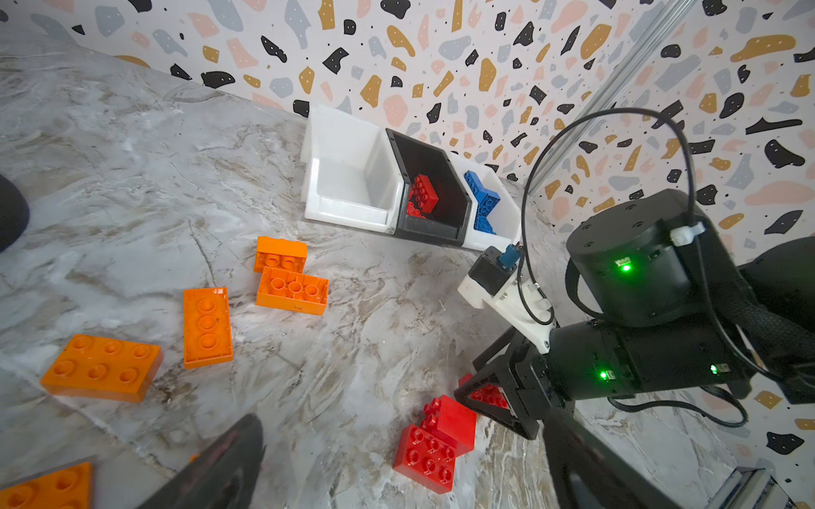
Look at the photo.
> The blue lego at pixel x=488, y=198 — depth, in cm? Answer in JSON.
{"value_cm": 53.1}
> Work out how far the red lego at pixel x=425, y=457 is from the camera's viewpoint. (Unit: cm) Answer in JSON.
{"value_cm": 24.4}
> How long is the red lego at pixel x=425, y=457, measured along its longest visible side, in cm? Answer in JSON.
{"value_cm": 5.2}
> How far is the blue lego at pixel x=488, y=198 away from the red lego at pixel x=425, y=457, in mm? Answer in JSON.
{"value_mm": 419}
